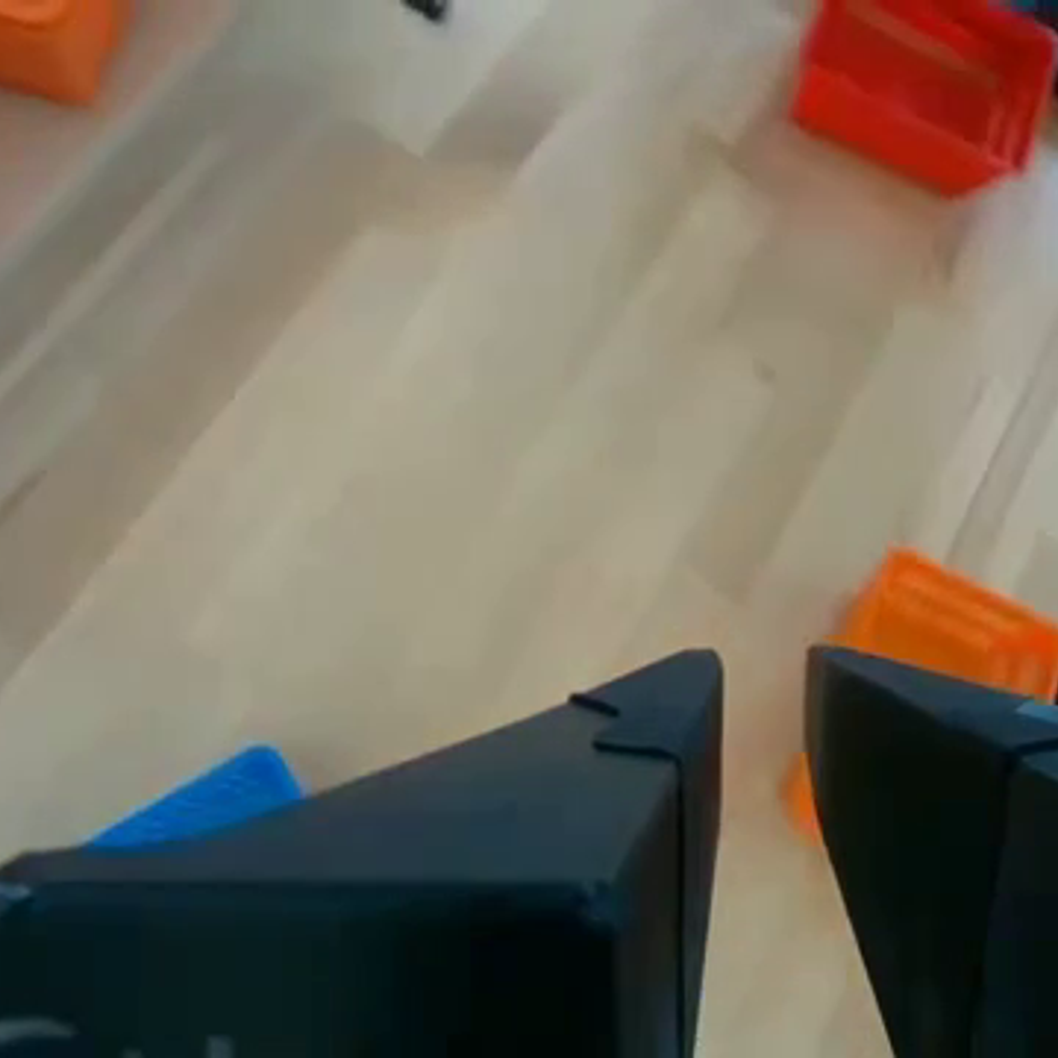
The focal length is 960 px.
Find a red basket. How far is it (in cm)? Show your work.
Location: (930, 77)
Opposite edges: (807, 45), (1041, 123)
Size in the image = √((1041 − 807)² + (123 − 45)²) = 247 px
Actual size ≈ 15.7 cm
Depth = focal length × actual size ÷ size in the image = 960 × 15.7 ÷ 247 = 61.0 cm
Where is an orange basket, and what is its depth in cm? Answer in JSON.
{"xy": [33, 45], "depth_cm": 29.8}
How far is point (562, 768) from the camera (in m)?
0.066
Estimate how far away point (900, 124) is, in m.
0.579
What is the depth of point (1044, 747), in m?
0.066
